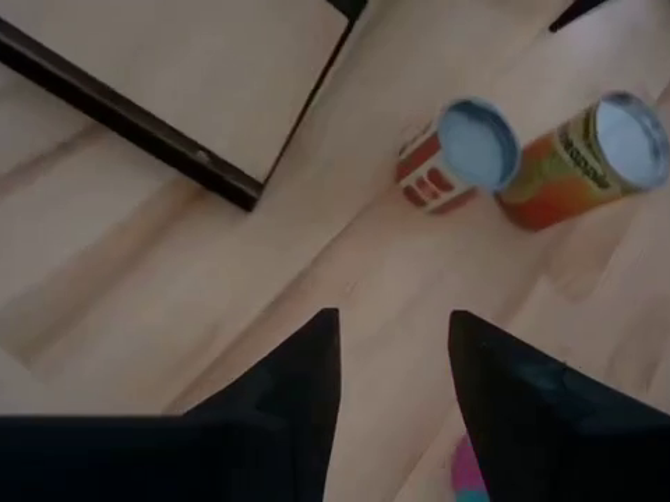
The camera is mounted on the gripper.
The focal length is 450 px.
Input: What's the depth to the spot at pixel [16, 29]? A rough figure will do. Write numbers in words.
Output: Twenty-two centimetres
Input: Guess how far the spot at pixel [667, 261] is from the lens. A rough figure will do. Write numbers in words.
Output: Forty-one centimetres
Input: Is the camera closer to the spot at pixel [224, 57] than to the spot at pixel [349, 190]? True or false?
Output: True
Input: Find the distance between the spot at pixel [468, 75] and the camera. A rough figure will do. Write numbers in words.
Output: Thirty-seven centimetres
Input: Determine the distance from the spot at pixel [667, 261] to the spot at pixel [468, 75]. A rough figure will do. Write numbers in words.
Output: Twenty-six centimetres
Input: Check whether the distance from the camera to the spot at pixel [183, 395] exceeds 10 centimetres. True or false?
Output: True
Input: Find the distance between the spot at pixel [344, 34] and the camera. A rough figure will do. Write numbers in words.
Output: Twenty-eight centimetres
